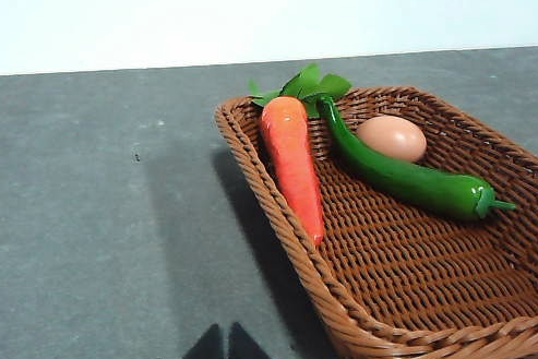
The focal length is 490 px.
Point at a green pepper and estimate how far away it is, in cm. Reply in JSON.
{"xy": [404, 179], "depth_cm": 37.2}
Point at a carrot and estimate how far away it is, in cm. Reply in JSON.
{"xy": [295, 164], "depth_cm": 35.9}
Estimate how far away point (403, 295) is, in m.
0.299
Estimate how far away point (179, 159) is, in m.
0.474
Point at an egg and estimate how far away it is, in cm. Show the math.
Location: (392, 136)
Edge pixels: (360, 125), (425, 147)
Span in pixels = sqrt((425 - 360)**2 + (147 - 125)**2) = 69 px
True span ~ 5.6 cm
Distance = focal length * true span / span in pixels = 490 * 5.6 / 69 = 39.8 cm
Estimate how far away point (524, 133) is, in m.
0.529
